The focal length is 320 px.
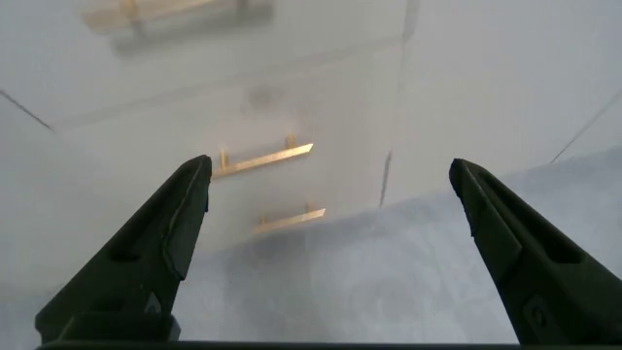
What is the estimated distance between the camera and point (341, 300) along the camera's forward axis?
2.428 ft

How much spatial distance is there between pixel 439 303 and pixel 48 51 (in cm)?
78.7

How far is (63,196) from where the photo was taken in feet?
1.495

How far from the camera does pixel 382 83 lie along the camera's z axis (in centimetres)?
41.7

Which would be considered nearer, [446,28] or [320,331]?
[446,28]

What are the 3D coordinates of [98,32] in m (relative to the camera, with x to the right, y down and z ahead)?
(-0.188, -0.126, 0.280)

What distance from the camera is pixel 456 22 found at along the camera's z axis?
14.45 inches

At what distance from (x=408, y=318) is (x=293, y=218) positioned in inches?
13.41

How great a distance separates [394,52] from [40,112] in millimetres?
398

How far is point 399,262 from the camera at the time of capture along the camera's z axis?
0.763m

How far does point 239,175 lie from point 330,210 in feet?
0.857

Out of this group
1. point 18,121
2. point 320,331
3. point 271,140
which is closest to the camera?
point 18,121

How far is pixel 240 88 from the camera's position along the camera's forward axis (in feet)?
1.207

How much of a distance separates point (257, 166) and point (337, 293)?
416mm

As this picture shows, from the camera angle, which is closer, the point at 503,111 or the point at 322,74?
the point at 322,74

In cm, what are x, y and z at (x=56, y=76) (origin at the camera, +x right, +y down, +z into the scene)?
(-24.4, -9.5, 30.3)

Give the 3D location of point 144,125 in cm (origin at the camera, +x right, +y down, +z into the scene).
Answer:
(-19.8, -5.8, 37.8)

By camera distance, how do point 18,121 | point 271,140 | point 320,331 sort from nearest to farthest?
point 18,121, point 271,140, point 320,331

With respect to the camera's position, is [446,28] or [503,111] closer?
[446,28]

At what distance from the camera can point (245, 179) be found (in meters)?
0.518

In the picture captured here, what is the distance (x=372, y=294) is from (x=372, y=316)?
1.90 inches

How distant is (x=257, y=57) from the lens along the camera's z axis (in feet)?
1.117

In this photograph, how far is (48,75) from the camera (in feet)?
0.986
